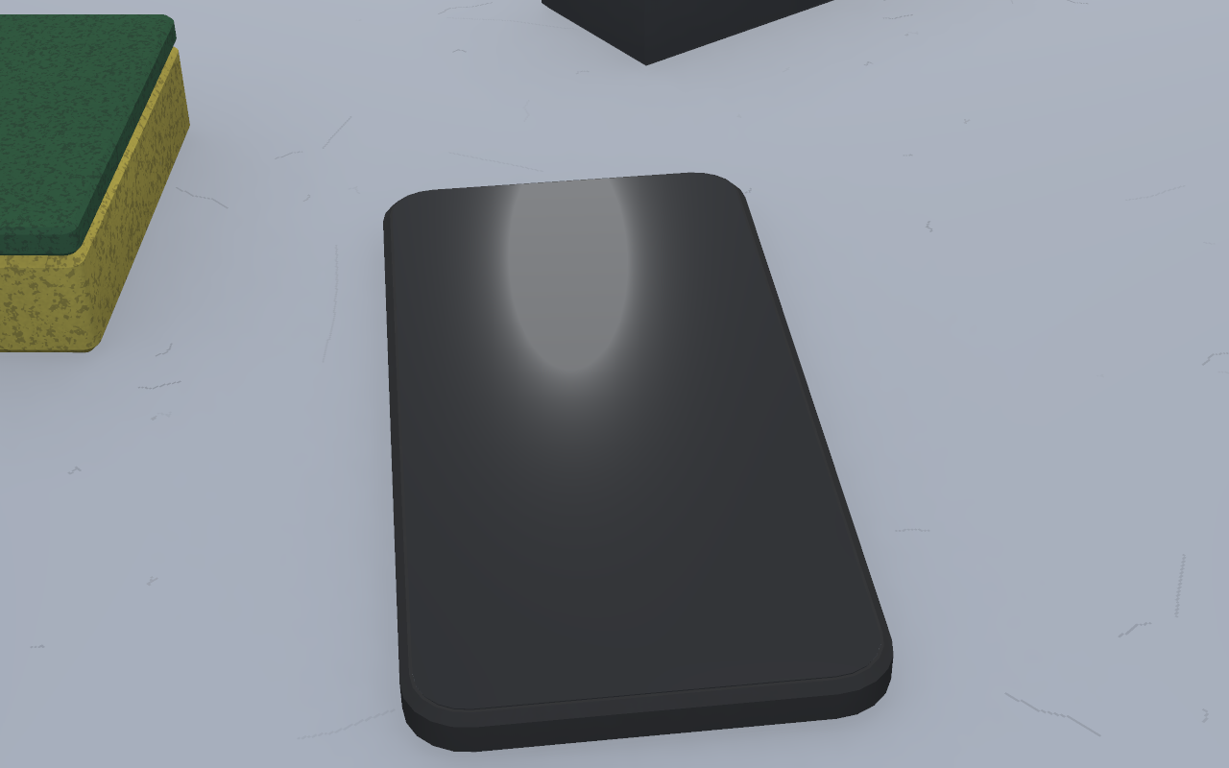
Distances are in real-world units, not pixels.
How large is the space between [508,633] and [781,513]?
2.00 inches

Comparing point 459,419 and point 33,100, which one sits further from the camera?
point 33,100

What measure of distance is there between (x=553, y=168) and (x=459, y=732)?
172 millimetres

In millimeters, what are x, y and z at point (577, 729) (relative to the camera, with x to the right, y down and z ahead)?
(-5, 50, 283)

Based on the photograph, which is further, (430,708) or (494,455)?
(494,455)

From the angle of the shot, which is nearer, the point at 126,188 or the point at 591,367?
the point at 591,367

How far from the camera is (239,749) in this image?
0.287 m

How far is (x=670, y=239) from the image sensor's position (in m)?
0.384

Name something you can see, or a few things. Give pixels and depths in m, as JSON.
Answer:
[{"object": "phone", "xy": [611, 473], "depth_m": 0.325}]

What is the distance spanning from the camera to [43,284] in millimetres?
358

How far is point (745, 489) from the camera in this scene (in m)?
0.321

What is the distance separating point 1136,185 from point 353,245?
0.539 feet

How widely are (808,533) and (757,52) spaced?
0.613 feet

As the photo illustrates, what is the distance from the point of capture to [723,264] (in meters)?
0.376

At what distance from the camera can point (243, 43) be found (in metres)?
0.475

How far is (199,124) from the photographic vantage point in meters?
0.442

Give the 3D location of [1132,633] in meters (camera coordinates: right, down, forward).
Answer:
(0.080, 0.039, 0.304)

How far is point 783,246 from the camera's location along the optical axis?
39.7 centimetres
